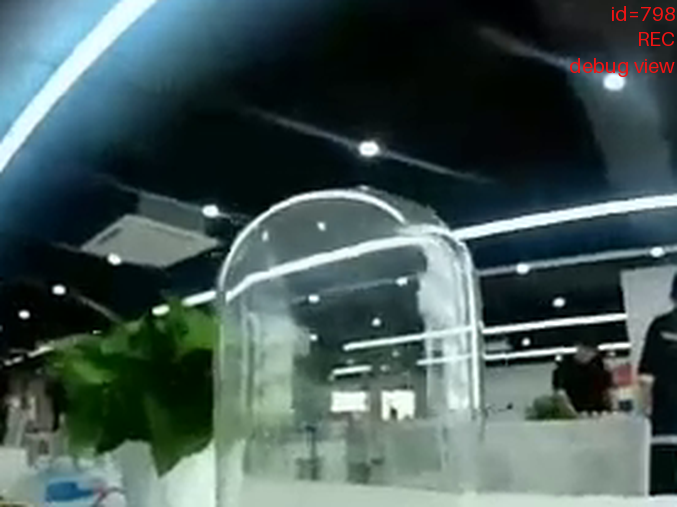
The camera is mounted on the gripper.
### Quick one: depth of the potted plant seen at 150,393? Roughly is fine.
Estimated at 57 centimeters.

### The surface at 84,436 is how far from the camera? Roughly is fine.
Maybe 55 centimeters.

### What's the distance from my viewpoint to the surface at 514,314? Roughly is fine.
Roughly 517 centimeters.

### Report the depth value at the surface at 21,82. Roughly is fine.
Roughly 248 centimeters.

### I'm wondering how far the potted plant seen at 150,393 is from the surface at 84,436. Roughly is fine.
roughly 11 centimeters

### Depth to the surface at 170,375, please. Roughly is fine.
I'd estimate 58 centimeters.

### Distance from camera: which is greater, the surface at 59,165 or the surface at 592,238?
Farther: the surface at 592,238

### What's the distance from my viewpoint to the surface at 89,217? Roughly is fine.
That's 395 centimeters.

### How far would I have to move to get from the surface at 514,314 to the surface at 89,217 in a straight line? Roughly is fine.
I get 415 centimeters.

